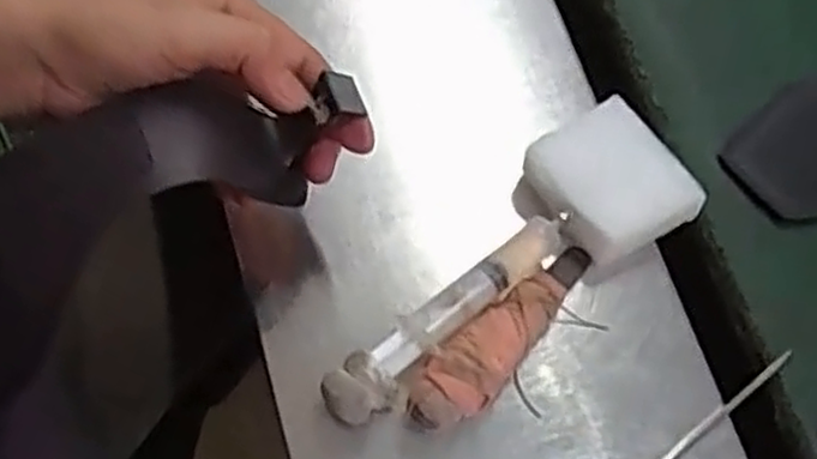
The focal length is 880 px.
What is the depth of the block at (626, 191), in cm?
41.9
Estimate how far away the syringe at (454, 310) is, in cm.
39.9
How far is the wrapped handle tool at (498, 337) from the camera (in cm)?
39.5
